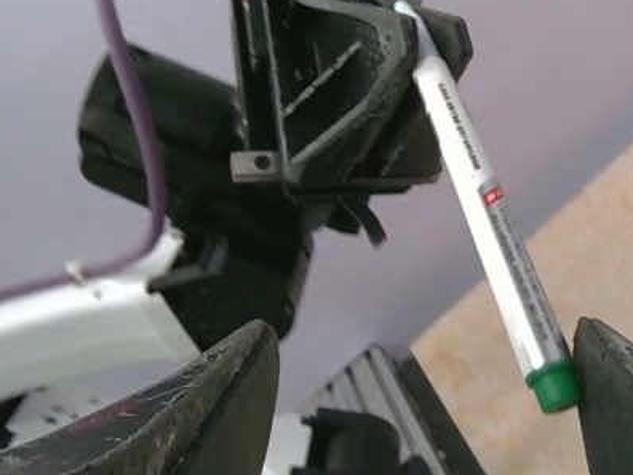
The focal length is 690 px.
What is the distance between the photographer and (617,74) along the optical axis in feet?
2.517

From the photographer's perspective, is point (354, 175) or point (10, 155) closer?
point (354, 175)

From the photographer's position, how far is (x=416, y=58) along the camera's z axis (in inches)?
7.28

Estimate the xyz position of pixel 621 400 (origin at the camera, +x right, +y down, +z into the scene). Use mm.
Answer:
(49, 26, 104)

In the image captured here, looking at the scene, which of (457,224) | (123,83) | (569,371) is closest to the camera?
(569,371)

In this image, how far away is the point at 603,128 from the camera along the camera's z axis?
78.6cm

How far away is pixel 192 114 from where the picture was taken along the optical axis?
0.341 meters

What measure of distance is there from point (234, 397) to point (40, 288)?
13.59 inches

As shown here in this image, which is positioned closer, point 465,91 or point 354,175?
point 354,175

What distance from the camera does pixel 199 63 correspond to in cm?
69.9

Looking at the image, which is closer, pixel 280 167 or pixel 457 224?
pixel 280 167

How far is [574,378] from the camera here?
0.420ft

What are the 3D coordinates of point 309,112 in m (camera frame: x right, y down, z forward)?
(-0.002, -0.043, 0.241)

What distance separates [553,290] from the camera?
66.3cm

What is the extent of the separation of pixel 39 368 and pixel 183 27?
0.371 metres

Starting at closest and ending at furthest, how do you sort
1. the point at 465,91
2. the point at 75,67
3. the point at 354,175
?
1. the point at 354,175
2. the point at 75,67
3. the point at 465,91

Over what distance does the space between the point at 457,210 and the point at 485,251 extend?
656mm

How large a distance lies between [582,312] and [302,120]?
0.458m

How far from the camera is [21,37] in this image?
26.47 inches

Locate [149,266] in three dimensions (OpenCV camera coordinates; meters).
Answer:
(-0.088, 0.016, 0.398)

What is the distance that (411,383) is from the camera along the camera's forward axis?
747 millimetres

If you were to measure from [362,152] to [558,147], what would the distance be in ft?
2.046

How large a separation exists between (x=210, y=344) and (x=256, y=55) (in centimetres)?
19.0
